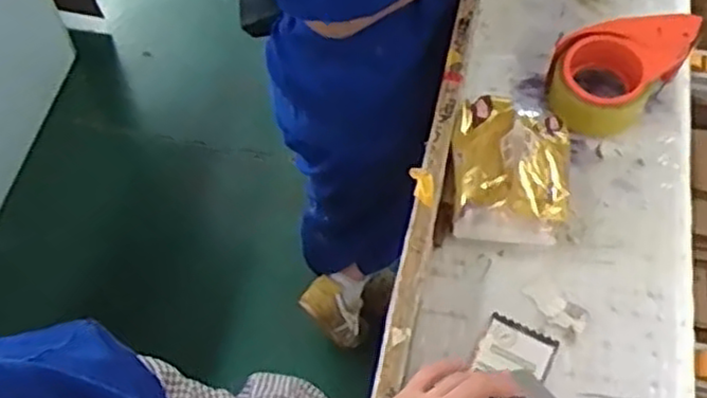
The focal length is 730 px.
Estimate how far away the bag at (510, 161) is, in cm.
71.7
